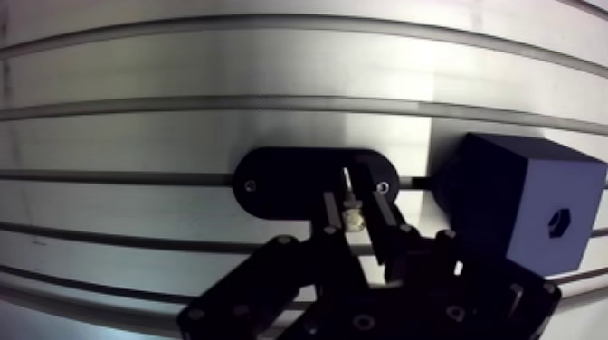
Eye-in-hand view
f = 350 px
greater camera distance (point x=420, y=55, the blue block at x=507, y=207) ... point x=420, y=55
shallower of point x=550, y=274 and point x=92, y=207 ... point x=550, y=274
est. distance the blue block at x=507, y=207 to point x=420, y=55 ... 4 in
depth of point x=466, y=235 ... 8 in
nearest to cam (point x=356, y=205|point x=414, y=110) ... point x=356, y=205
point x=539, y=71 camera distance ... 8 in
